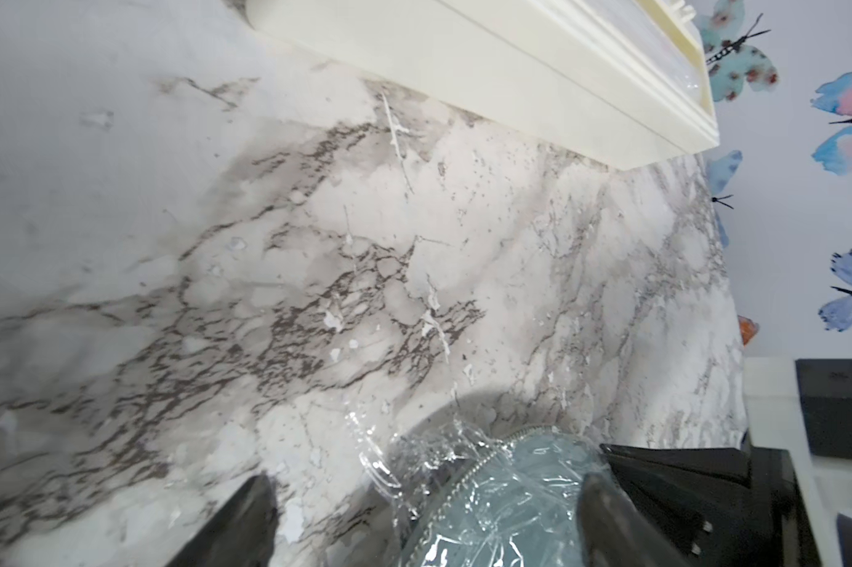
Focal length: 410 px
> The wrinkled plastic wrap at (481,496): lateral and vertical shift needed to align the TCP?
right 2.8 cm and down 8.3 cm
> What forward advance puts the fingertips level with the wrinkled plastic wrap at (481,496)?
5.6 cm
